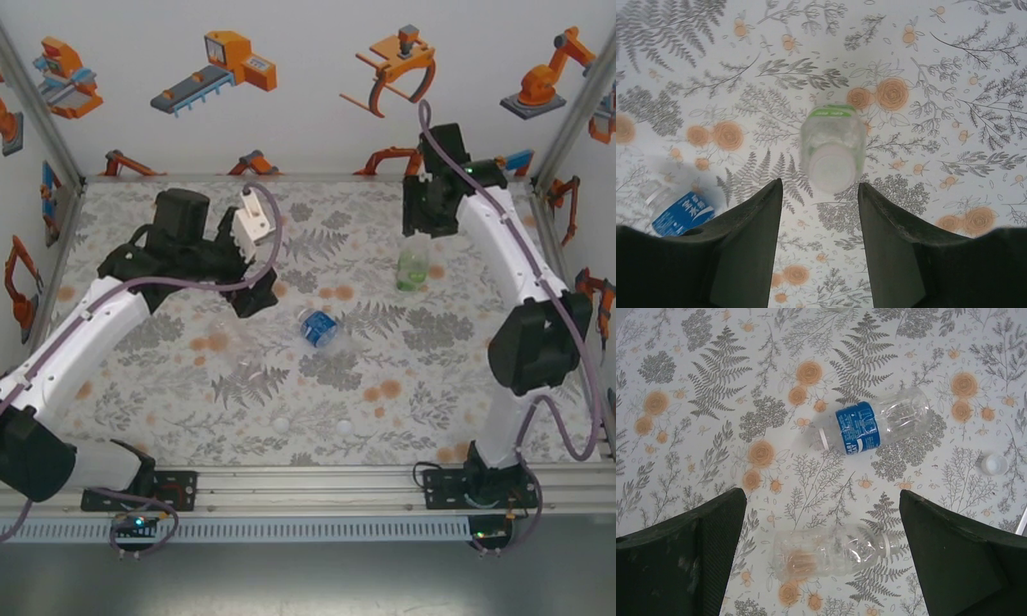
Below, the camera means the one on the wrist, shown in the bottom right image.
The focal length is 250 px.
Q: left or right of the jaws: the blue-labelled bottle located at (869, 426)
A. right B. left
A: A
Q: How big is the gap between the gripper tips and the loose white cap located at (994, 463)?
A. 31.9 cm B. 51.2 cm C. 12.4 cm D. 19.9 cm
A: A
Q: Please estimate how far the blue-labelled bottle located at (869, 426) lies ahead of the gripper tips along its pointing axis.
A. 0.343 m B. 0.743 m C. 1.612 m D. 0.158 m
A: D
